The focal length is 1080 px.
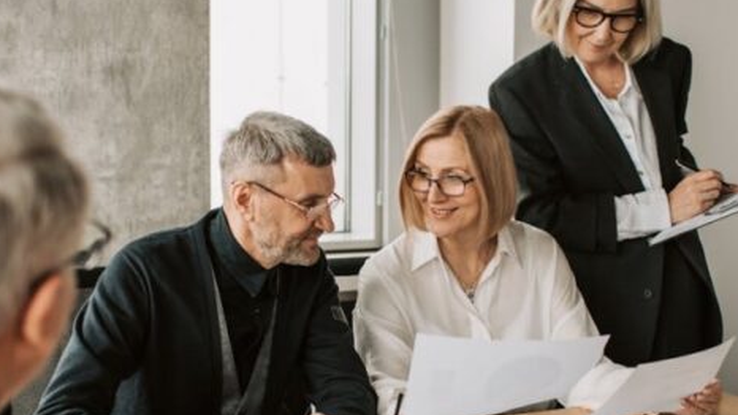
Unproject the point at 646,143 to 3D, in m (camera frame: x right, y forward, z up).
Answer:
(0.68, 2.66, 0.16)

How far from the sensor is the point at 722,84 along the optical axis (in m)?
3.53

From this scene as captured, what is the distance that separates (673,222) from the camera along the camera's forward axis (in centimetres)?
249

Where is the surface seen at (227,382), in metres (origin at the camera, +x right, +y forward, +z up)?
(-0.26, 1.97, -0.32)

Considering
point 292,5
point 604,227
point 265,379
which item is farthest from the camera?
point 292,5

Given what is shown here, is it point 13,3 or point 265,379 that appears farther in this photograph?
point 13,3

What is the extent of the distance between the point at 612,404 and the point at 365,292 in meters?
0.64

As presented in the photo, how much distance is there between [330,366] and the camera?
6.75 ft

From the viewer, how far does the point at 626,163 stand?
2595 mm

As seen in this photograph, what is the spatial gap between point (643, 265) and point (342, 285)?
2.95ft

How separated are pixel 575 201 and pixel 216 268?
37.6 inches

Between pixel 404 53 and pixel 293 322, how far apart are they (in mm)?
1447

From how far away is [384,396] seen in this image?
6.74 feet

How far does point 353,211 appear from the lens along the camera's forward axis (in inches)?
134

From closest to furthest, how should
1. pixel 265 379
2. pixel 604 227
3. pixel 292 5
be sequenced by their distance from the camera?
pixel 265 379
pixel 604 227
pixel 292 5

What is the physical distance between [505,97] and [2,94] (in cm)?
193

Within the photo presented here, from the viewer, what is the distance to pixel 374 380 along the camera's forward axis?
211 cm

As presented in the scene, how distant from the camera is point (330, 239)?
10.9 ft

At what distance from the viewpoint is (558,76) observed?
2.62 metres

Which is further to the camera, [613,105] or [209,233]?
[613,105]

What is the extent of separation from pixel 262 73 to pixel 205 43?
41 centimetres

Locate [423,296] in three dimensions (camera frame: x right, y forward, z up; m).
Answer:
(0.12, 2.29, -0.19)

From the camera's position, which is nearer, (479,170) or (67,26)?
(479,170)
